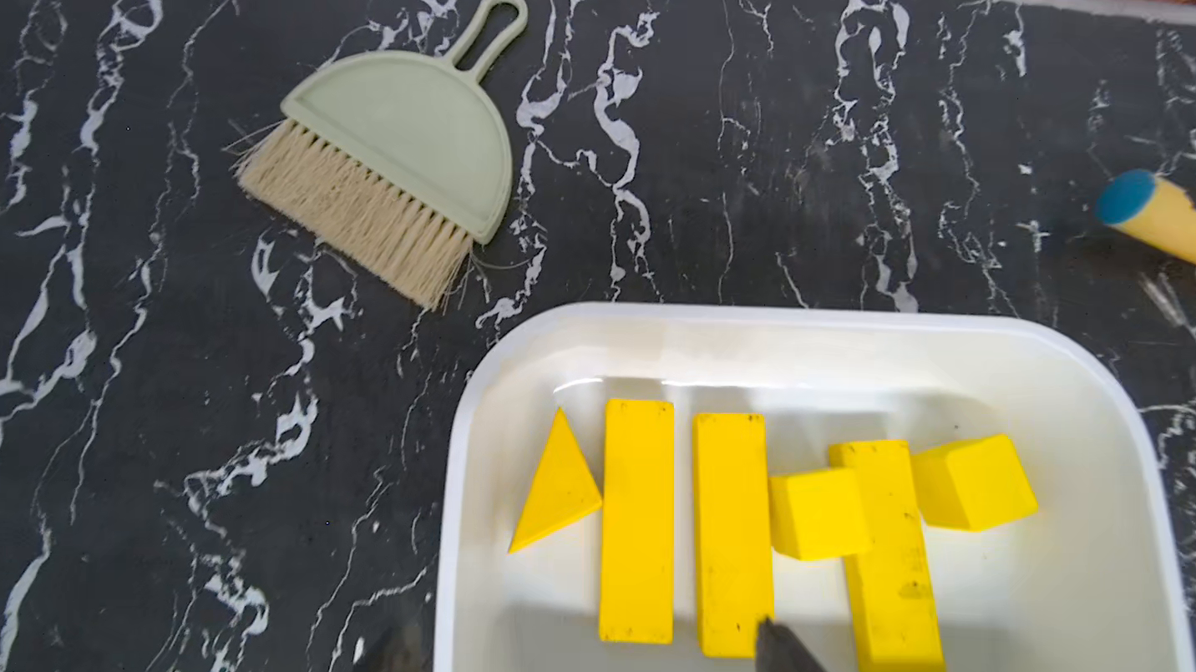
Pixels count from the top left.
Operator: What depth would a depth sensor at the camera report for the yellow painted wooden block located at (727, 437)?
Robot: 0.238 m
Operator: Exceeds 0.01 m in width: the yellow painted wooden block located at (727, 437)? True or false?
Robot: True
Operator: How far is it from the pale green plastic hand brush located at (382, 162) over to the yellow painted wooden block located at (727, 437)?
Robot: 0.200 m
